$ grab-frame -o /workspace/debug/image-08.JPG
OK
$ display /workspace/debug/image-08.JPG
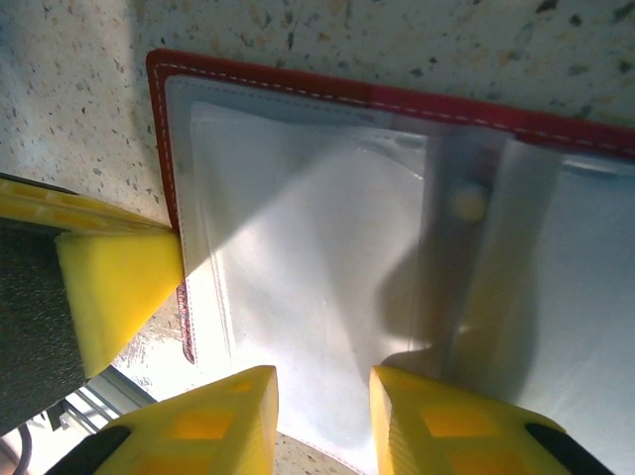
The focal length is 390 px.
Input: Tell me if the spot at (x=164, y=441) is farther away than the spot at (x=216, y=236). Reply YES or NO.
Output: NO
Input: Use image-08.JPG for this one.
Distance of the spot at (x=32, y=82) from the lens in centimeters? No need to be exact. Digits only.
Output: 13
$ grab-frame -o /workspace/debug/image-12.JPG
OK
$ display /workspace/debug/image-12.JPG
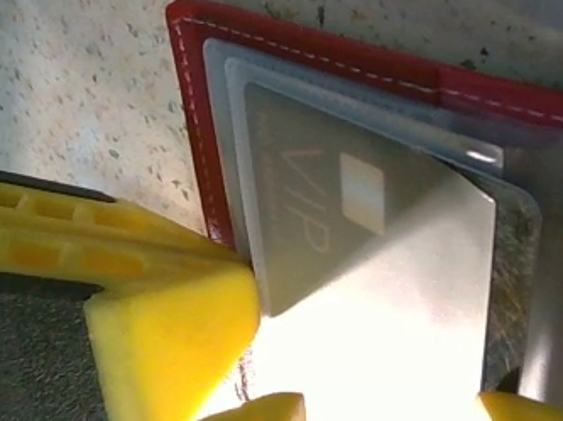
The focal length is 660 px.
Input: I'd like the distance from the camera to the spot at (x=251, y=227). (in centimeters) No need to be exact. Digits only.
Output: 12
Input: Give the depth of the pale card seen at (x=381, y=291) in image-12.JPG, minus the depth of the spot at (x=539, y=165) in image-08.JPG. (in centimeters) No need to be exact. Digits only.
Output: 4
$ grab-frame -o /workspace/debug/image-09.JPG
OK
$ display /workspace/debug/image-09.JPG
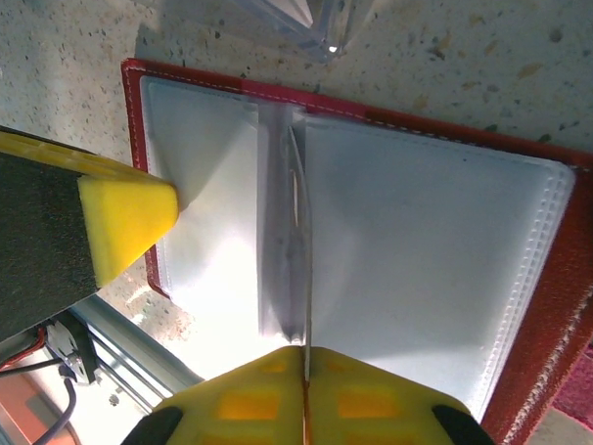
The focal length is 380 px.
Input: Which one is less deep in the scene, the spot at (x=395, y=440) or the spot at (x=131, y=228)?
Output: spot at (x=395, y=440)
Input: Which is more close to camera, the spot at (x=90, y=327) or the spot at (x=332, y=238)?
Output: spot at (x=332, y=238)
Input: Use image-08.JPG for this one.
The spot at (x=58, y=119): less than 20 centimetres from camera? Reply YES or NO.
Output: YES
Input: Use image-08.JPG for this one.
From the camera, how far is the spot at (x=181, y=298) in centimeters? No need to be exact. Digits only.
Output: 13
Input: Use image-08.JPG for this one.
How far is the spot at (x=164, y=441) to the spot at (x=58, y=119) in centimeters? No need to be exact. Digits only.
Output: 12
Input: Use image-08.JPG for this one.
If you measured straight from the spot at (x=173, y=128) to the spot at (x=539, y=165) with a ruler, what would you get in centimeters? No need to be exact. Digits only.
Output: 8
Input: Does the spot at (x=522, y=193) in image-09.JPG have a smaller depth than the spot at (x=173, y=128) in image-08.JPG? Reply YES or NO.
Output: YES
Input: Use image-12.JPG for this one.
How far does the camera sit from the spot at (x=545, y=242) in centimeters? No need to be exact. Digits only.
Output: 8
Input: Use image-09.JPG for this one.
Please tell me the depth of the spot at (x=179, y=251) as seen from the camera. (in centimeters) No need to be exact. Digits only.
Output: 16
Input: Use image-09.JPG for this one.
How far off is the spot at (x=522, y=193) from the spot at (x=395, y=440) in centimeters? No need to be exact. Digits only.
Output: 5
